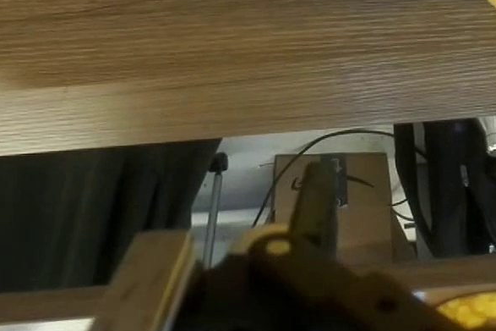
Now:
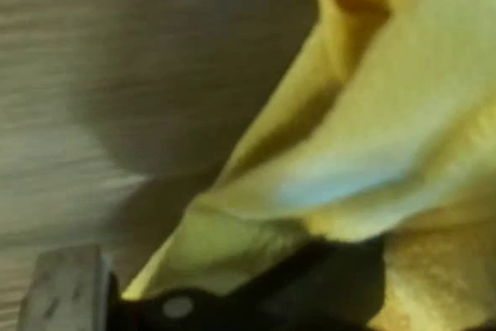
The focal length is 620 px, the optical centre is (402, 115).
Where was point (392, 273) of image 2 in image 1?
out of view
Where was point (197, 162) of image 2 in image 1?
out of view
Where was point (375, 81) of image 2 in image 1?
out of view
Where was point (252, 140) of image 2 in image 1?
out of view
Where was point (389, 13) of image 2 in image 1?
out of view
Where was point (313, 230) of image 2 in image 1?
out of view
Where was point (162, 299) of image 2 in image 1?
on the gripper
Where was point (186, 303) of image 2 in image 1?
on the gripper
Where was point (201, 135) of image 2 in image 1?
out of view
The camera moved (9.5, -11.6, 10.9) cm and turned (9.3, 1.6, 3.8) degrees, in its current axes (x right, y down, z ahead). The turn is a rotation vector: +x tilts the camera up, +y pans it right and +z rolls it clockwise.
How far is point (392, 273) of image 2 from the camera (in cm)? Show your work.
Same point in image 1: out of view, so can't triangulate
Depth: about 13.2 cm
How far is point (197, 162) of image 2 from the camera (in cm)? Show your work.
Same point in image 1: out of view, so can't triangulate
Depth: about 12.1 cm
